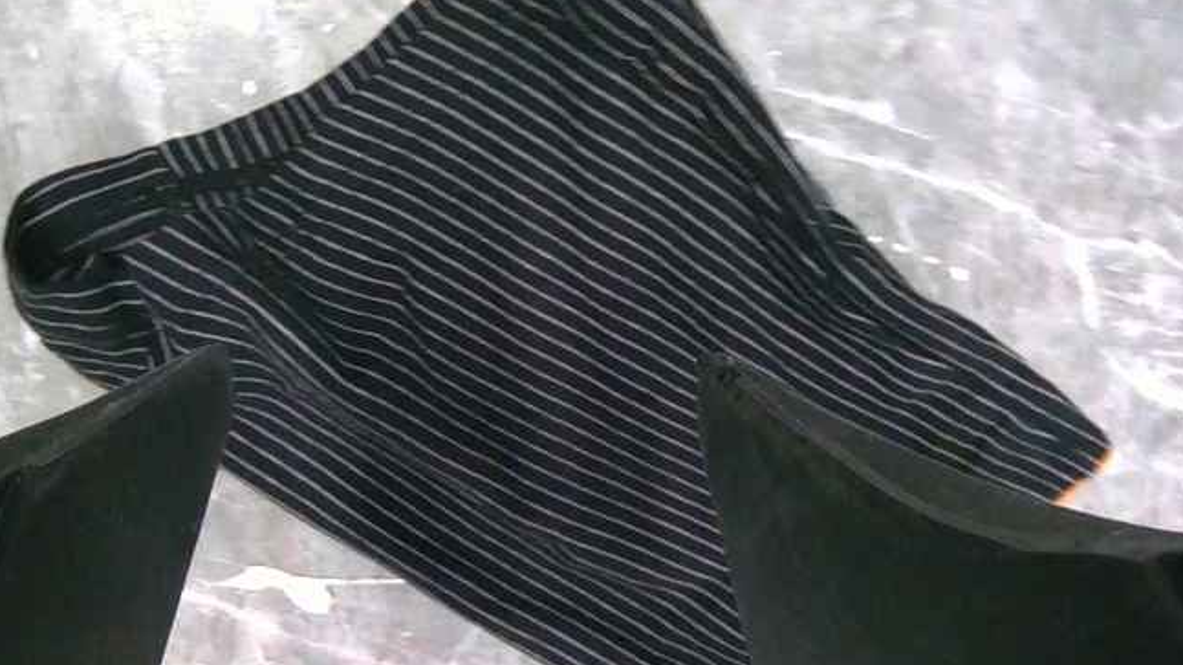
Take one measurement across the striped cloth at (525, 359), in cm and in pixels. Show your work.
Actual size ≈ 17.1 cm
Endpoints: (330, 532), (779, 136)
Apparent size = √((779 - 330)² + (532 - 136)²) = 599 px
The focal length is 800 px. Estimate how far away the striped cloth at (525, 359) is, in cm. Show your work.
Distance = focal length × actual size / apparent size = 800 × 17.1 / 599 = 22.8 cm
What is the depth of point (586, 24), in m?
0.202
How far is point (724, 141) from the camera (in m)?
0.211
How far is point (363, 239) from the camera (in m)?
0.210
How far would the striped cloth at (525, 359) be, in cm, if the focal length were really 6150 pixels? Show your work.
Distance = focal length × actual size / apparent size = 6150 × 17.1 / 599 = 175.6 cm
